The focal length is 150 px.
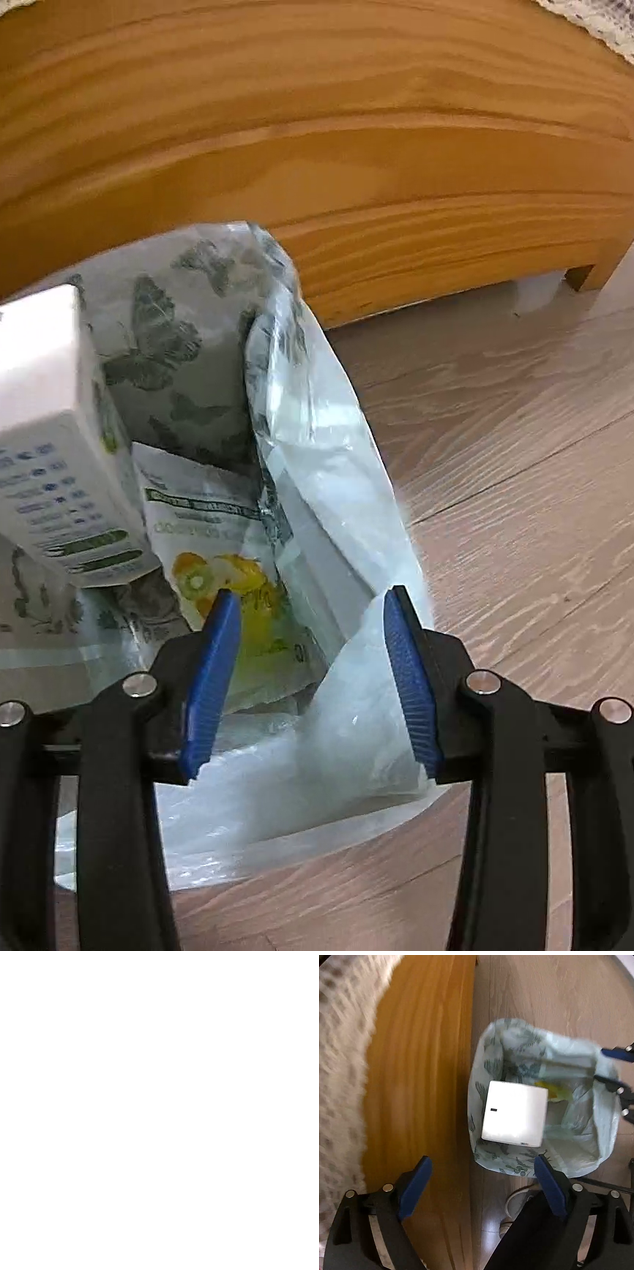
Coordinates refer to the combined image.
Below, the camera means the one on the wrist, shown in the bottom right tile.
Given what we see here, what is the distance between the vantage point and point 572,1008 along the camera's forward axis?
31.6 cm

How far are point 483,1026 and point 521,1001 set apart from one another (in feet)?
0.509

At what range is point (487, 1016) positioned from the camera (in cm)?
37.5

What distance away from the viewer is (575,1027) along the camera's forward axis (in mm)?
324

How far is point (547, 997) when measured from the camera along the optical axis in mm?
332

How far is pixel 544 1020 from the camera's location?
1.127 feet

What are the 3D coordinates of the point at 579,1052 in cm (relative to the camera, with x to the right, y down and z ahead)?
(15.1, -9.1, 16.8)

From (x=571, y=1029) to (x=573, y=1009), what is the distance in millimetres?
92

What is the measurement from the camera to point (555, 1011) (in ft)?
1.089

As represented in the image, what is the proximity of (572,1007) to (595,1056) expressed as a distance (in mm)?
321

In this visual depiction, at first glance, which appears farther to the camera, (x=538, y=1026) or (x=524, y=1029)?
(x=538, y=1026)

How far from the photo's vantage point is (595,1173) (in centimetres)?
33.4

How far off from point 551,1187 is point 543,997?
0.519 m

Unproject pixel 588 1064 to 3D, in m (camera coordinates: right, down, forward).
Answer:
(0.174, -0.078, 0.176)

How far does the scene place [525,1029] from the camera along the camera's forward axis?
0.167m

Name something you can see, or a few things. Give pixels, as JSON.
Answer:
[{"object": "patterned bedspread", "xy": [322, 1090]}]
